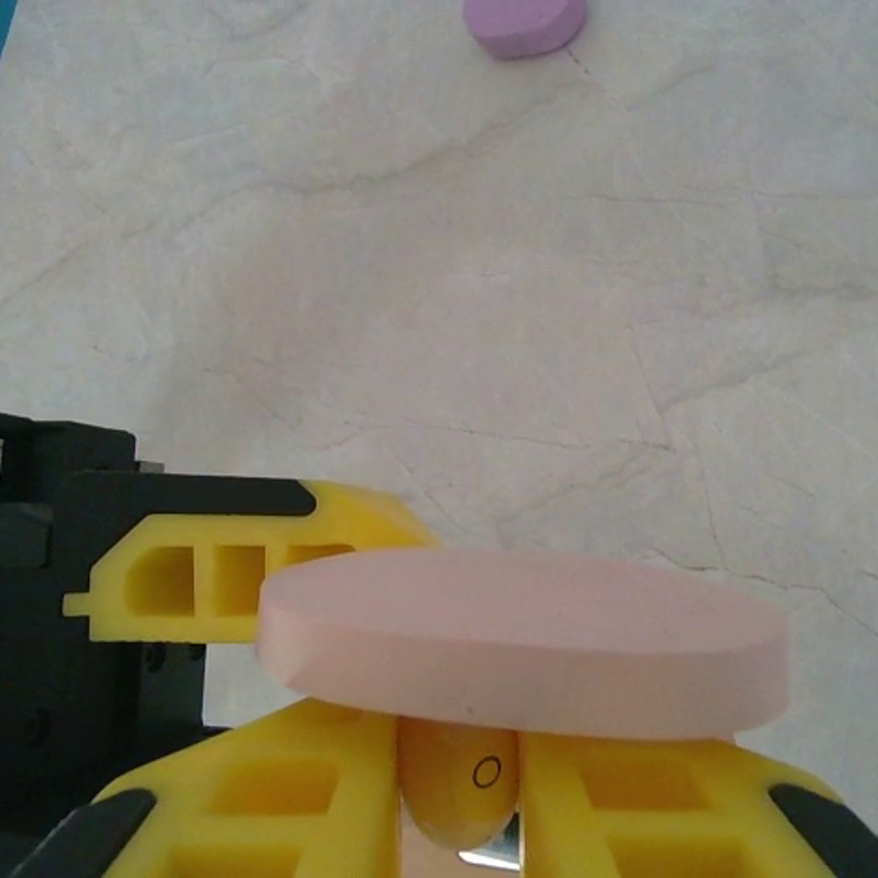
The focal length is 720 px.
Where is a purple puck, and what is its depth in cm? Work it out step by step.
Pixel: (514, 28)
Opposite edges: (469, 29), (578, 29)
Apparent size = 578 - 469 = 109 px
True size: about 5.4 cm
Depth = focal length * true size / apparent size = 720 * 5.4 / 109 = 35.7 cm
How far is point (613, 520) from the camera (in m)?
0.326
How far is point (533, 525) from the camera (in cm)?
34.3
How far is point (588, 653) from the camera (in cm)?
6.4
